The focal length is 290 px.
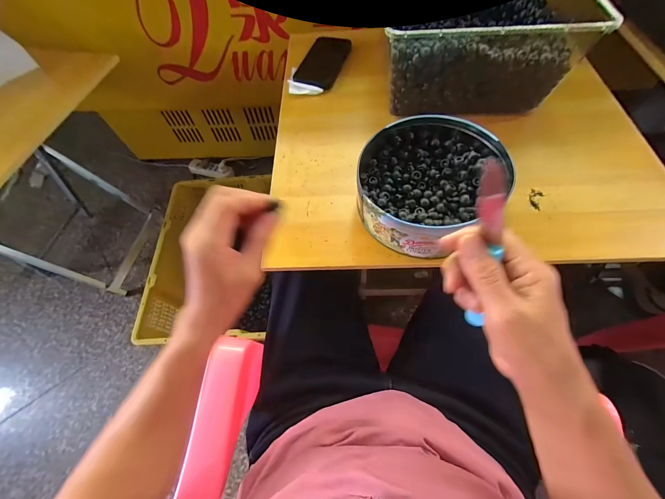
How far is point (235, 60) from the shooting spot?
777 millimetres

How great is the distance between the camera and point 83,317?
0.923 m

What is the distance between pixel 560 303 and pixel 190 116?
119.3cm

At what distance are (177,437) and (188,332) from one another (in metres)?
0.101

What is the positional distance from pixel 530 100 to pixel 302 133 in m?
0.382

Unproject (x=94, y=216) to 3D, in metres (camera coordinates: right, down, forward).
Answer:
(-0.870, -0.122, 1.050)

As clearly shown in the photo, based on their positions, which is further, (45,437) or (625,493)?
(45,437)

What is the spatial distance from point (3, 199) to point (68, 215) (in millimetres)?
289

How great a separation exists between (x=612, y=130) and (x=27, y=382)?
150.0cm

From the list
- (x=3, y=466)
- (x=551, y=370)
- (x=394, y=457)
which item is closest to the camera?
(x=551, y=370)

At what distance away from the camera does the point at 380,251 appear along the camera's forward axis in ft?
1.288

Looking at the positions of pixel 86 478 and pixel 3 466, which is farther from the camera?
pixel 3 466

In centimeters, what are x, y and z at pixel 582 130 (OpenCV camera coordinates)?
(39.5, -18.7, 45.2)

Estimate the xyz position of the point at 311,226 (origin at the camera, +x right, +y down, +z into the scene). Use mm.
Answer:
(-31, -33, 419)

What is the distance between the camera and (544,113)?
0.484 m

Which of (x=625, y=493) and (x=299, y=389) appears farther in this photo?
(x=299, y=389)

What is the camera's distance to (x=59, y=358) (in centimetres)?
86.3

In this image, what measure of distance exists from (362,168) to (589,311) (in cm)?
88.3

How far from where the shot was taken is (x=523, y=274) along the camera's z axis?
8.41 inches

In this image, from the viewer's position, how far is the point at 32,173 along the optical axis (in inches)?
46.89

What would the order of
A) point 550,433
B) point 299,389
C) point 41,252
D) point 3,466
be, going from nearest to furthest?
point 550,433, point 299,389, point 3,466, point 41,252

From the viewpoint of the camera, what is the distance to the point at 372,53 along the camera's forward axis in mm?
577

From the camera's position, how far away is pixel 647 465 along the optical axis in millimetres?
440
